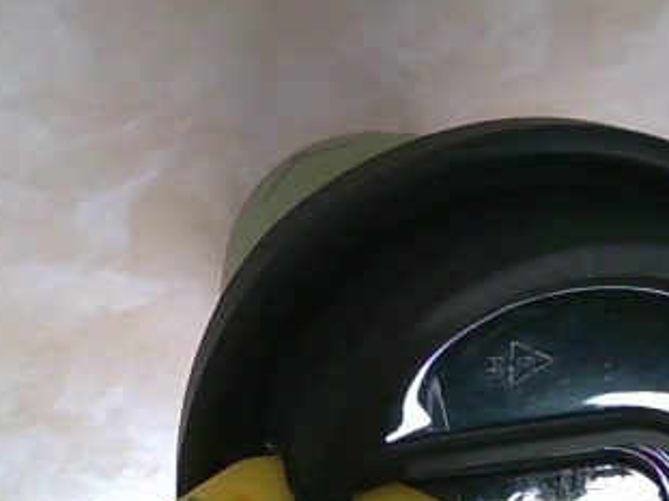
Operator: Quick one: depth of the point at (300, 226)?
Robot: The camera is 9.3 centimetres from the point at (300, 226).
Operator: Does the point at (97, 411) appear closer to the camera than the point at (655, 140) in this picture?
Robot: No.
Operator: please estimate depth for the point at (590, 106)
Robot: Around 21.4 centimetres.
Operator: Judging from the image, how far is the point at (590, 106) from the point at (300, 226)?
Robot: Around 14.3 centimetres, point to point.
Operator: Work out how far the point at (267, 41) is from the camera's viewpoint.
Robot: Maybe 19.4 centimetres.
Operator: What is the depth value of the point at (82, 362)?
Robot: 20.3 centimetres, roughly.
